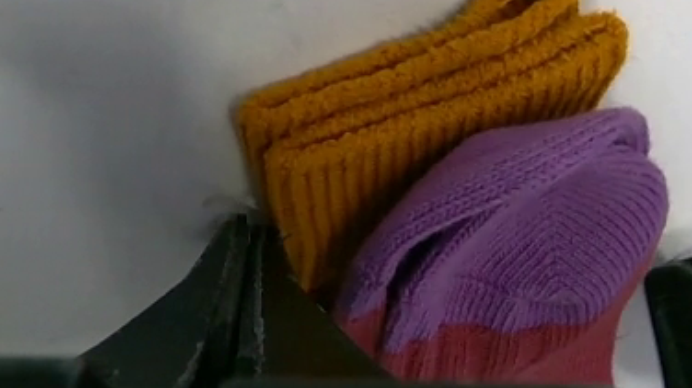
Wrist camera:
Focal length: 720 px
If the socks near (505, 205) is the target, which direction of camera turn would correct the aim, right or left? right
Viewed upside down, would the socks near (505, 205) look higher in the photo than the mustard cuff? yes
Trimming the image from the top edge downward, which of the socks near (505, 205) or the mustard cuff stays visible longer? the socks
